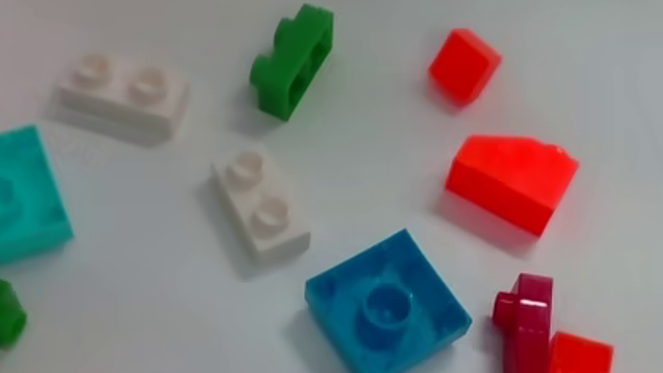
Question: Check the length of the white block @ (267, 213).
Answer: ~1.2 inches

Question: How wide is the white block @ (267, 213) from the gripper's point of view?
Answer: ~0.7 inches

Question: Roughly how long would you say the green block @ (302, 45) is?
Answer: ~1.4 inches

